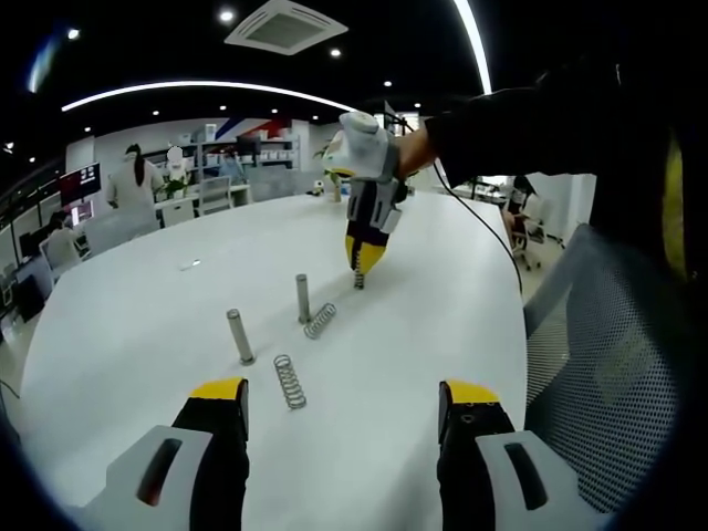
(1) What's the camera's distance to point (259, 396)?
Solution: Approximately 168 mm.
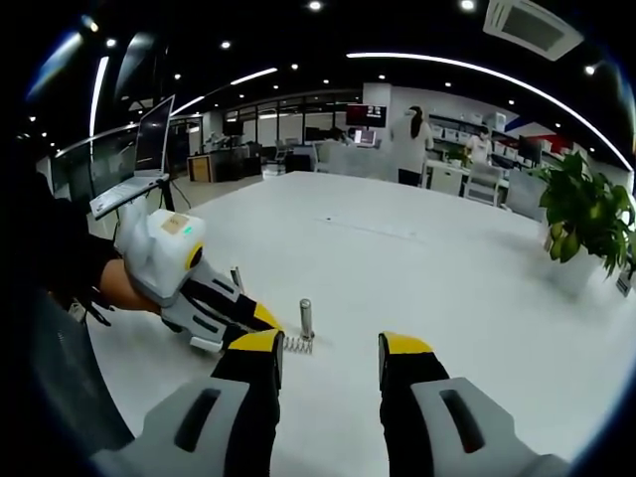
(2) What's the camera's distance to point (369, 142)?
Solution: Approximately 3103 mm.
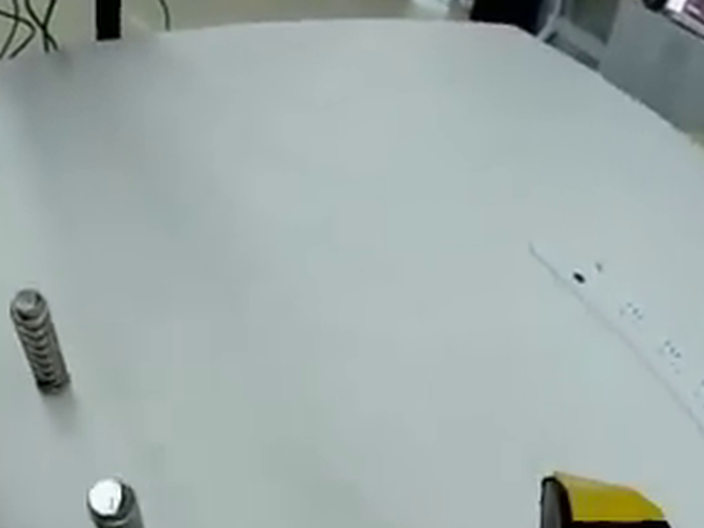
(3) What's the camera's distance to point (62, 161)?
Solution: Approximately 323 mm.
